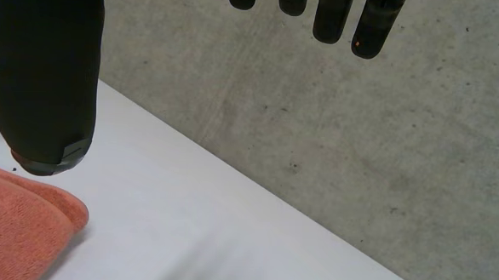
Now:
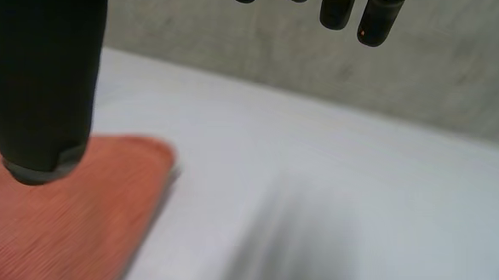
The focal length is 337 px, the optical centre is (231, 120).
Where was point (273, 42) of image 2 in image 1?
[236, 117]
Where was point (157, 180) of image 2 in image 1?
[53, 248]
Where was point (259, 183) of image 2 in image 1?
[164, 270]
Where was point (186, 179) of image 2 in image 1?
[91, 246]
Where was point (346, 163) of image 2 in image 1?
[261, 268]
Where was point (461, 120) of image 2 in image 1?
[384, 247]
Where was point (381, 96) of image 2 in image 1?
[319, 201]
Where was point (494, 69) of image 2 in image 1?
[422, 209]
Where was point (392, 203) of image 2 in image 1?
out of view
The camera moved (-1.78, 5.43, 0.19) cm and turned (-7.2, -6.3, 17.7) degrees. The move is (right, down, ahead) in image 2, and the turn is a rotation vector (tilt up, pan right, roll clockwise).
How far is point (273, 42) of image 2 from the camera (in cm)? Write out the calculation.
In image 1: (236, 117)
Lens distortion: small
Corrected for the turn = (236, 117) rotated by (7.2, 6.3, -17.7) degrees = (265, 68)
Disparity in y = 68 - 42 = 26 px
Pixels from centre = 68 - 120 = -52 px
Depth = (focal length * move down - pixels from centre * move ahead) / disparity = (337 * 5.43 - (-52) * 0.19) / 26 = (1829.91 - (-9.88)) / 26 = 1839.79 / 26 = 70.8 cm
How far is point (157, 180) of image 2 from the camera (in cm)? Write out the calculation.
In image 1: (53, 248)
Lens distortion: small
Corrected for the turn = (53, 248) rotated by (7.2, 6.3, -17.7) degrees = (140, 236)
Disparity in y = 236 - 180 = 56 px
Pixels from centre = 236 - 120 = 116 px
Depth = (focal length * move down - pixels from centre * move ahead) / disparity = (337 * 5.43 - 116 * 0.19) / 56 = (1829.91 - 22.04) / 56 = 1807.87 / 56 = 32.3 cm
